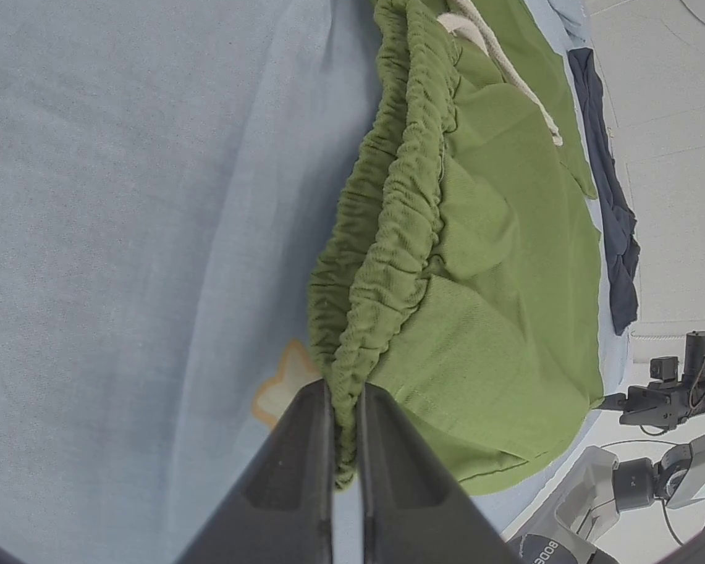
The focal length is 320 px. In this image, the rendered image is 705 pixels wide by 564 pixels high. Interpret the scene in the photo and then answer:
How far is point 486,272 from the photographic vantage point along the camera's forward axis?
0.116m

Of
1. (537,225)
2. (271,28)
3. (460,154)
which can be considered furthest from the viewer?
(537,225)

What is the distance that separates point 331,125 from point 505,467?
0.691ft

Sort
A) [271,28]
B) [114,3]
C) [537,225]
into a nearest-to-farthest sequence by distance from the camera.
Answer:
[114,3] < [271,28] < [537,225]

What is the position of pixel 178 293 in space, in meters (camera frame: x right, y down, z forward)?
(-0.044, 0.004, 0.076)

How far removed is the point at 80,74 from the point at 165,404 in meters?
0.089

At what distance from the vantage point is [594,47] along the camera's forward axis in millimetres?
834

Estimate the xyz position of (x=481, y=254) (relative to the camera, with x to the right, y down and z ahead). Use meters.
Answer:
(0.045, -0.009, 0.109)

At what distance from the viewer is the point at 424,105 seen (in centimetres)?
9.0

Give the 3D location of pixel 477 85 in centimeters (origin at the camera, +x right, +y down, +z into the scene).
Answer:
(5.4, -8.0, 11.2)

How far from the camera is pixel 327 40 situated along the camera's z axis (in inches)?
4.10

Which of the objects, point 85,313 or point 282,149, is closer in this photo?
point 85,313

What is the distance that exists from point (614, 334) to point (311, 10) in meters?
0.787

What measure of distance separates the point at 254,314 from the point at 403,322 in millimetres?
43

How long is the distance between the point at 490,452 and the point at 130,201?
19.9 centimetres

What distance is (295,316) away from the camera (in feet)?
0.327

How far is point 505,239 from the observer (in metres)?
0.122

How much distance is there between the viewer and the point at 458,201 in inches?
4.08

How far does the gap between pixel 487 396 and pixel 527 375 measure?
0.031 m

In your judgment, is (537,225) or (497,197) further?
(537,225)

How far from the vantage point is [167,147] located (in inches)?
2.84

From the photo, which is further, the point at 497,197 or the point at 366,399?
the point at 497,197

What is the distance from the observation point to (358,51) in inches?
4.55
